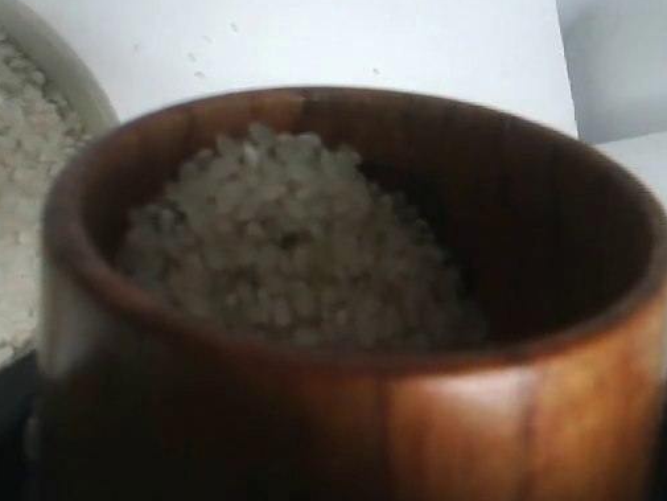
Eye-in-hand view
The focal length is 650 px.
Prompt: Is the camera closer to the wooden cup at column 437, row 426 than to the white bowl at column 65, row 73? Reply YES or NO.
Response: YES

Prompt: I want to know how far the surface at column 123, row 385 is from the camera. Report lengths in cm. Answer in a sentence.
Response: The depth of the surface at column 123, row 385 is 6.1 cm.

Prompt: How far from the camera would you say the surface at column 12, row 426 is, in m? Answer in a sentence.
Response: In camera coordinates, the surface at column 12, row 426 has a depth of 0.078 m.

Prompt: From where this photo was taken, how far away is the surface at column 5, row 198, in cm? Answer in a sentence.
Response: The camera sees the surface at column 5, row 198 at a depth of 17.7 cm.

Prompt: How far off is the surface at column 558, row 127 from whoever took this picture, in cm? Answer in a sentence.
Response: In this image, the depth of the surface at column 558, row 127 is roughly 48.6 cm.

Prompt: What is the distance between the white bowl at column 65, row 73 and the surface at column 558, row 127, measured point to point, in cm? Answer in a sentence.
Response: The vector from the white bowl at column 65, row 73 to the surface at column 558, row 127 has a length of 38.8 cm.

